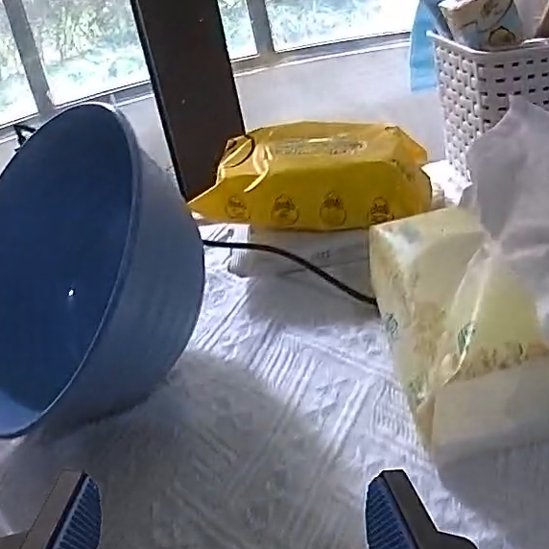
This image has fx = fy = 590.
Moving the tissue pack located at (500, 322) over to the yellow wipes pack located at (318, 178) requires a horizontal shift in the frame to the left.
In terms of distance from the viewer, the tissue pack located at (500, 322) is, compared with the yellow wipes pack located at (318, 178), closer.
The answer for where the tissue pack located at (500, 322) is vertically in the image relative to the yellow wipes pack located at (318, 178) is down.
